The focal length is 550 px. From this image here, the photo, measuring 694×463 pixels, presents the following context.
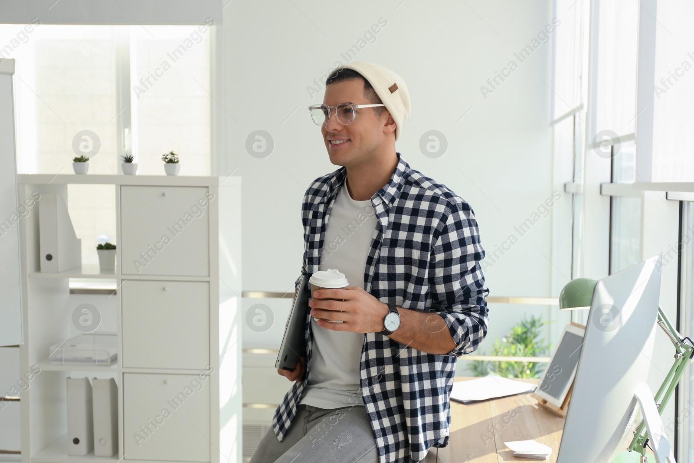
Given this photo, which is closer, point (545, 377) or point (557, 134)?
point (545, 377)

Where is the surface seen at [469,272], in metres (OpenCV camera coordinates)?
(0.30, 0.10, 1.32)

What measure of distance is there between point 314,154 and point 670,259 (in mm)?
2751

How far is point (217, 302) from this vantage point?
2490 mm

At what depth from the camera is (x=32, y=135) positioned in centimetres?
418

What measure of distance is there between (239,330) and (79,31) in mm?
2805

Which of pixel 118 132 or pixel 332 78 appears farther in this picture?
pixel 118 132

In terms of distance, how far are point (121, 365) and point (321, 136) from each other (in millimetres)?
2182

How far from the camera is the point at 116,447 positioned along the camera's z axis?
262 cm

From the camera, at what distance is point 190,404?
2535 mm

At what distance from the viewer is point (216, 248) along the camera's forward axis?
2467 millimetres

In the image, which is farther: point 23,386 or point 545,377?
point 23,386

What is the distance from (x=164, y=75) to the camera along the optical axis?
4188 mm

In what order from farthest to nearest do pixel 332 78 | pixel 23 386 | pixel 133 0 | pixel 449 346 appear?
pixel 133 0, pixel 23 386, pixel 332 78, pixel 449 346

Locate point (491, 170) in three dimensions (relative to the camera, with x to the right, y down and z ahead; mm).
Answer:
(1091, -458, 4121)

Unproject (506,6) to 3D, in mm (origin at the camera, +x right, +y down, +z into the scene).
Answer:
(1166, -1643, 3996)

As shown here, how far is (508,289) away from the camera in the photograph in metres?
4.13

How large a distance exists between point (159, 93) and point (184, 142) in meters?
0.42

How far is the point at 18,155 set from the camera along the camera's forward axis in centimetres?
414

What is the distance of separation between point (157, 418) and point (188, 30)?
2.89 metres

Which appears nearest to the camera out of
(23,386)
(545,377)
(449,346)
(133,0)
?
(449,346)

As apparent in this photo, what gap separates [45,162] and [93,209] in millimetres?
514

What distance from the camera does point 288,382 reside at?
13.1 feet
